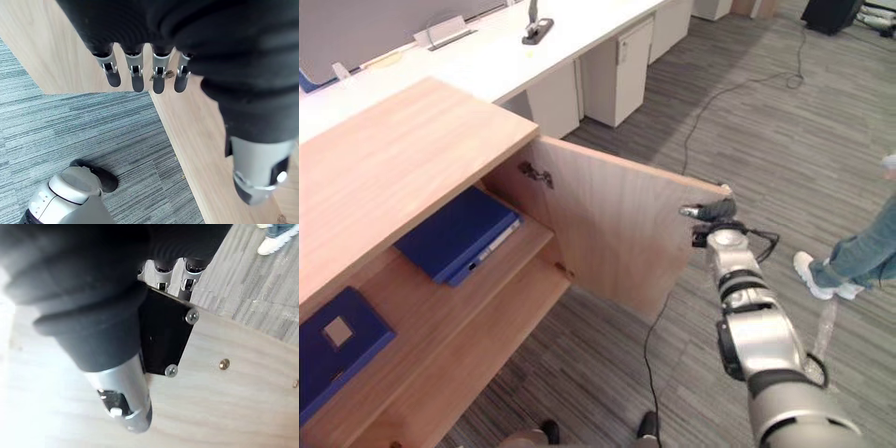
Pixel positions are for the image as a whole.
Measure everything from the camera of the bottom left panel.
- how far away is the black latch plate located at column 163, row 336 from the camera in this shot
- 3.4 inches
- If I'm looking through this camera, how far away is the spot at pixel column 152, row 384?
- 4.2 inches
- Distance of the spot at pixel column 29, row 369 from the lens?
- 3.1 inches
